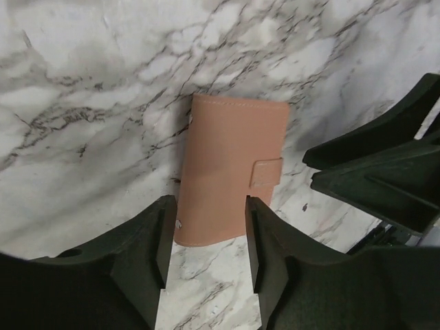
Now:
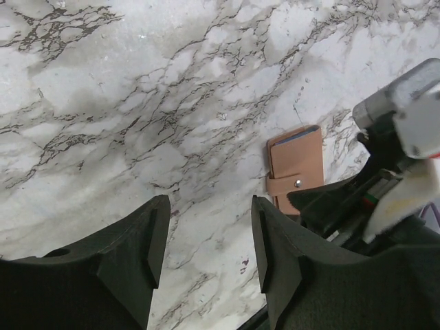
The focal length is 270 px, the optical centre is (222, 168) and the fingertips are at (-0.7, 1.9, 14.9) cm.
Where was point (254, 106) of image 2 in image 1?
[300, 87]
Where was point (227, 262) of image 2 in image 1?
[246, 270]
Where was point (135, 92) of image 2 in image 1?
[163, 54]
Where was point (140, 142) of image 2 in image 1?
[163, 124]
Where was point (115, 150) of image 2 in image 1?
[130, 133]
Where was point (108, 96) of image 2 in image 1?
[126, 56]
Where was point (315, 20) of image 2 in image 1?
out of view
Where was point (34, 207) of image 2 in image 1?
[14, 207]
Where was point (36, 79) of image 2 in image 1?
[20, 16]
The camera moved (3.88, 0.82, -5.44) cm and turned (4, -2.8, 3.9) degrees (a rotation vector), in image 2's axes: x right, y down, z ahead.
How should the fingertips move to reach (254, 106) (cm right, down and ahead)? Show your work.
Match in image 1: (300, 87)
Lens distortion: small
Corrected for the turn = (300, 87) rotated by (-4, 2.8, -3.9) degrees = (308, 101)
Disparity in x = 308 - 254 = 54 px
Pixels from centre = 308 - 222 = 86 px
Depth = (focal length × move right - pixels from centre × move ahead) / disparity = (270 × 3.88 - 86 × (-5.44)) / 54 = (1047.6 - (-467.84)) / 54 = 1515.44 / 54 = 28.1 cm
Right of the camera = (x - centre x) × depth / focal length = (254 - 222) × 28.1 / 270 = 3.3 cm
Down from the camera = (y - centre y) × depth / focal length = (106 - 168) × 28.1 / 270 = -6.5 cm
From the fingertips = (right, down, depth) - fingertips = (3.3, -6.5, 28.1) - (-0.7, 1.9, 14.9) = (4.0, -8.4, 13.2) cm
Would closing now pinch that exact spot? no
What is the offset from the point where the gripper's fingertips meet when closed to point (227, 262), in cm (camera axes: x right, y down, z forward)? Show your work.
Match in image 1: (246, 270)
Lens distortion: small
Corrected for the turn = (246, 270) rotated by (-4, 2.8, -3.9) degrees = (268, 290)
Disparity in x = 268 - 227 = 41 px
Pixels from centre = 268 - 222 = 46 px
Depth = (focal length × move right - pixels from centre × move ahead) / disparity = (270 × 3.88 - 46 × (-5.44)) / 41 = (1047.6 - (-250.24)) / 41 = 1297.84 / 41 = 31.7 cm
Right of the camera = (x - centre x) × depth / focal length = (227 - 222) × 31.7 / 270 = 0.6 cm
Down from the camera = (y - centre y) × depth / focal length = (262 - 168) × 31.7 / 270 = 11.0 cm
From the fingertips = (right, down, depth) - fingertips = (0.6, 11.0, 31.7) - (-0.7, 1.9, 14.9) = (1.3, 9.1, 16.8) cm
Would closing now pinch that exact spot? no
